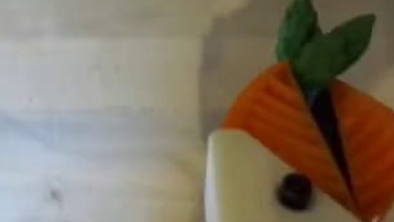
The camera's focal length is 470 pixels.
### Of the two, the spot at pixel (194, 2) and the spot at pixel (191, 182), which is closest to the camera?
The spot at pixel (194, 2)

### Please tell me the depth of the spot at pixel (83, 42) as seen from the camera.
29.5 cm

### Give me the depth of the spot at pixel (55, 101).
30.7 cm

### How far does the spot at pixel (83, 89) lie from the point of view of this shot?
30.5 cm

